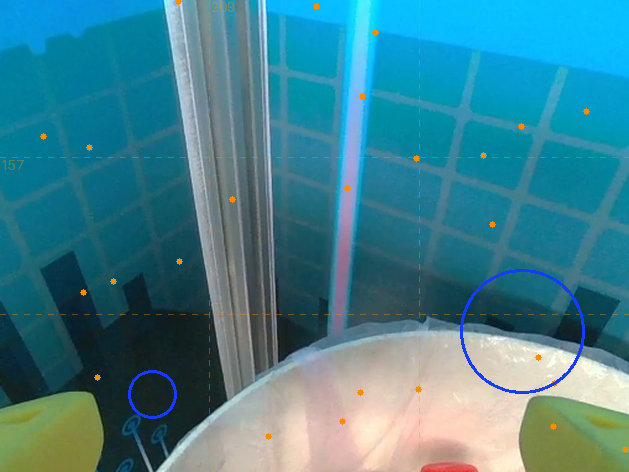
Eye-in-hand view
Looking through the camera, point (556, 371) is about 21.8 centimeters away.
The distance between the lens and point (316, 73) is 27.5 centimeters.
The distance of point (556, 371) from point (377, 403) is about 8.3 centimeters.
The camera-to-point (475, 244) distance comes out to 27.6 centimeters.
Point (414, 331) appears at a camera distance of 21.9 centimeters.
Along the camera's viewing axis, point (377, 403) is 23.6 centimeters out.
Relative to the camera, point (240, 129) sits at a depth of 31.0 centimeters.
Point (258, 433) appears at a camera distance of 20.6 centimeters.
